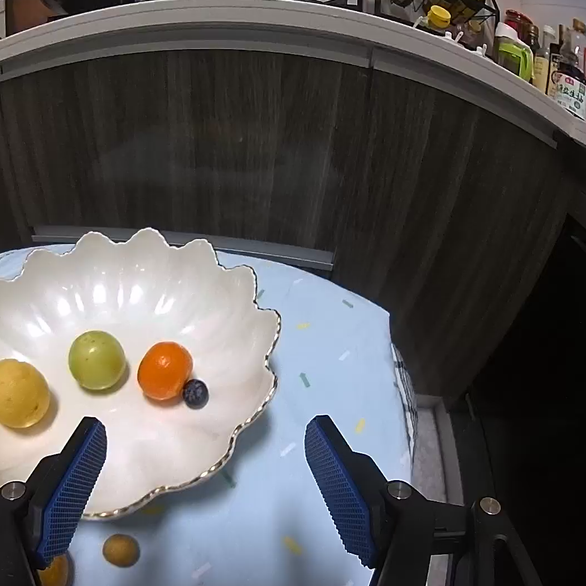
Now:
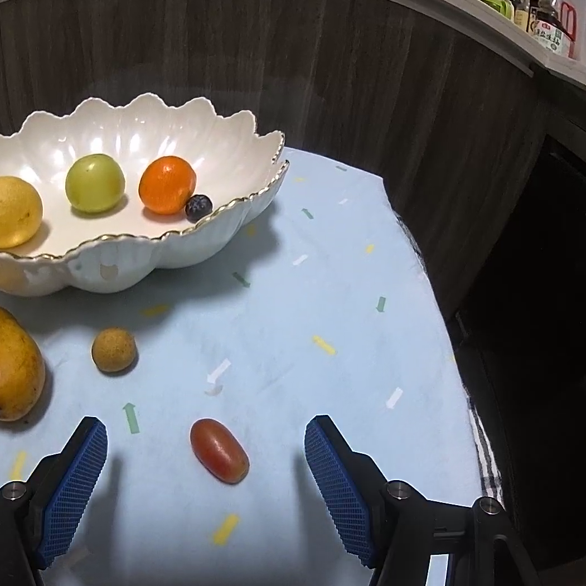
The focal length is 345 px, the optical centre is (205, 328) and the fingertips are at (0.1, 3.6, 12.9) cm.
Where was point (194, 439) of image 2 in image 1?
out of view
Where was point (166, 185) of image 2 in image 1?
[164, 378]
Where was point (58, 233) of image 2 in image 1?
[66, 411]
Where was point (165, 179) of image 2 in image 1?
[162, 372]
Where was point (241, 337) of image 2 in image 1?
[223, 540]
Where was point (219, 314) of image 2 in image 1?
[207, 518]
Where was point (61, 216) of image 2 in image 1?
[67, 388]
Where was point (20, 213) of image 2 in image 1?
[28, 408]
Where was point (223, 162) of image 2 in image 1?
[221, 331]
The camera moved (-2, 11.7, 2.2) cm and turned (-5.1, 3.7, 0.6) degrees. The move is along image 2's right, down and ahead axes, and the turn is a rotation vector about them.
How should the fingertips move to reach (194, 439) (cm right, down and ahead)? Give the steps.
In image 1: out of view, so can't triangulate
Depth ≈ 14.0 cm
Right of the camera ≈ -0.4 cm
Down from the camera ≈ 4.7 cm
From the fingertips = (right, down, depth) − fingertips = (-0.4, 4.7, 14.0) − (0.1, 3.6, 12.9) = (-0.5, 1.1, 1.1) cm
If I closed now, would that point be between the fingertips? maybe
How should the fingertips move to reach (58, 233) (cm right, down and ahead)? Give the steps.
In image 1: (66, 411)
Lens distortion: too large to triangulate
Depth ≈ 23.7 cm
Right of the camera ≈ -11.1 cm
Down from the camera ≈ -7.2 cm
From the fingertips = (right, down, depth) − fingertips = (-11.1, -7.2, 23.7) − (0.1, 3.6, 12.9) = (-11.2, -10.8, 10.8) cm
If I closed now, would that point be between the fingertips? no
